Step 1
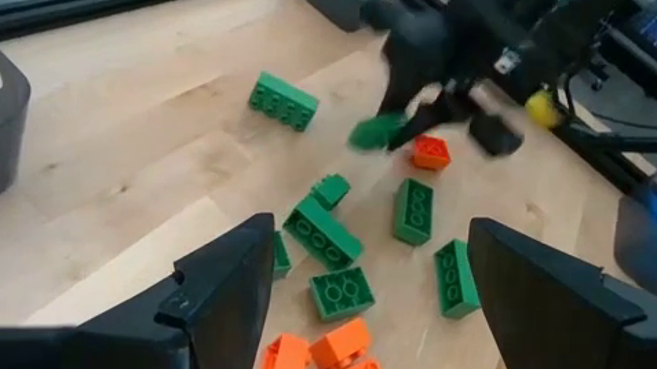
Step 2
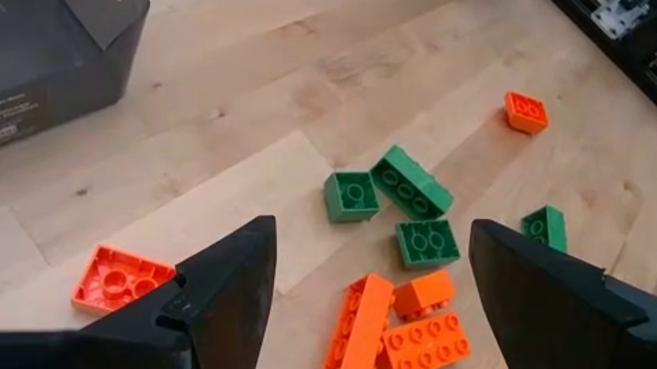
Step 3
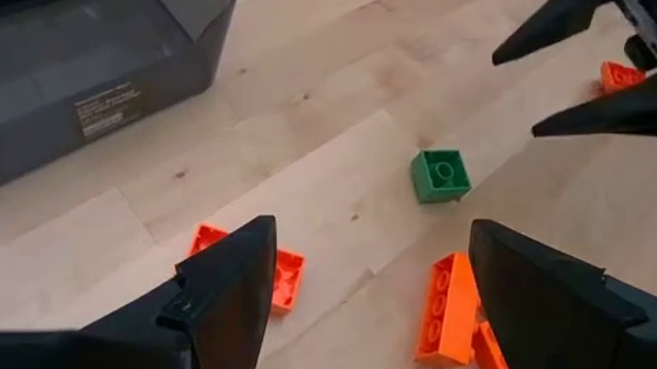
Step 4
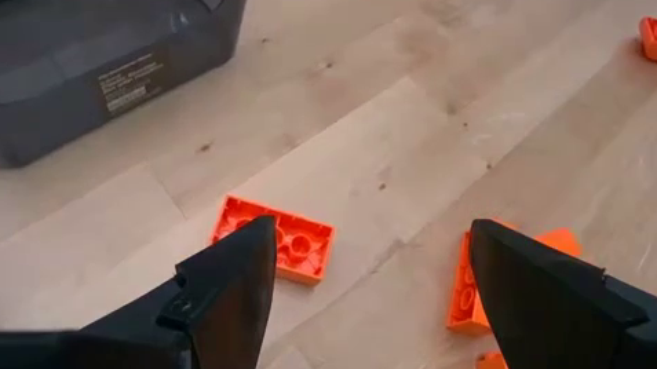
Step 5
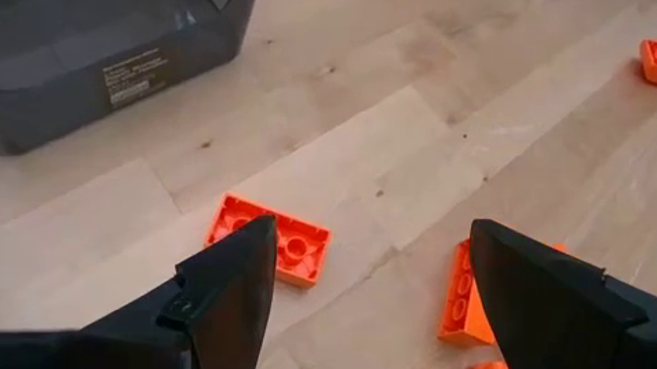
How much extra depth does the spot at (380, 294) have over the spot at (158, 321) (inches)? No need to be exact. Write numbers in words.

Nine inches.

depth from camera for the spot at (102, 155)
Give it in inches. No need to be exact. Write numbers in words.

Eleven inches.

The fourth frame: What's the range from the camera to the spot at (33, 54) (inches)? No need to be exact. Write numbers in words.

Eleven inches.

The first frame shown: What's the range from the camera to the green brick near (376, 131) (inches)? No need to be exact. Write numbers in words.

Sixteen inches.

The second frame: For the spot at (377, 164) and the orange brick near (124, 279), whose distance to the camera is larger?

The spot at (377, 164).

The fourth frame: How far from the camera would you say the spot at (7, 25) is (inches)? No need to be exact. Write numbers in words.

Twelve inches.

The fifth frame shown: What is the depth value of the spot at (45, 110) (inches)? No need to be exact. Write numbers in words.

Nine inches.

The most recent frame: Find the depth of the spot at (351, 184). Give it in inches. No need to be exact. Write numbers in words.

Twelve inches.

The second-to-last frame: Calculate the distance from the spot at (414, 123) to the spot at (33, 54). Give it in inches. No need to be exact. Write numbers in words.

Ten inches.

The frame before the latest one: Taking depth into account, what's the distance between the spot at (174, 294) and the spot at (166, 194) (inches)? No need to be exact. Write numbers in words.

Nine inches.

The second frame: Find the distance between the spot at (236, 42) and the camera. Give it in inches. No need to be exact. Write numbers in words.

Fifteen inches.

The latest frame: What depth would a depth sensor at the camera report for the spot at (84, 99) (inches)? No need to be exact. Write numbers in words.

Ten inches.

